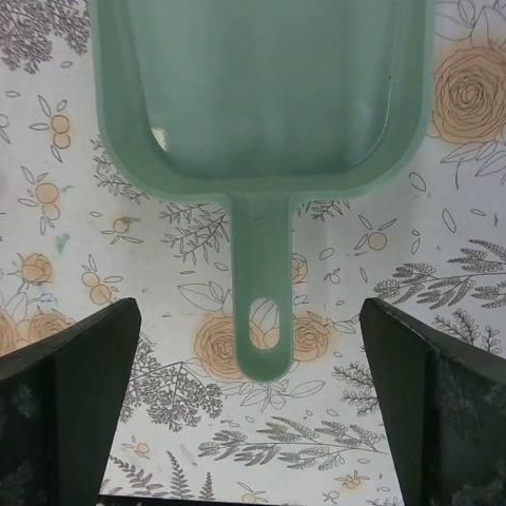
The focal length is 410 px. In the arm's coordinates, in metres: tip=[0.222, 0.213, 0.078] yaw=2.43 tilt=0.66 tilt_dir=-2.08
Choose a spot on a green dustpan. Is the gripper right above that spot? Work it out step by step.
Green dustpan: pixel (281, 102)
Going straight down, the gripper lands at: (259, 284)
Gap right in the picture ≈ 0.007 m
Gap up in the picture ≈ 0.080 m
Picture right, in the arm's axes = (cos(yaw), sin(yaw)) = (cos(2.43), sin(2.43)) = (-0.757, 0.653)
Picture up, in the arm's axes = (-sin(yaw), cos(yaw)) = (-0.653, -0.757)
Move = gap right × picture right + gap up × picture up = 0.007 × (-0.757, 0.653) + 0.080 × (-0.653, -0.757) = (-0.058, -0.056) m
Target = tip + move = (0.222, 0.213) + (-0.058, -0.056) = (0.164, 0.157) m
Distance to move = √((-0.058)² + (-0.056)²) = 0.081 m
Lined up (within 0.02 m)? 0.081 ≥ 0.02, so no
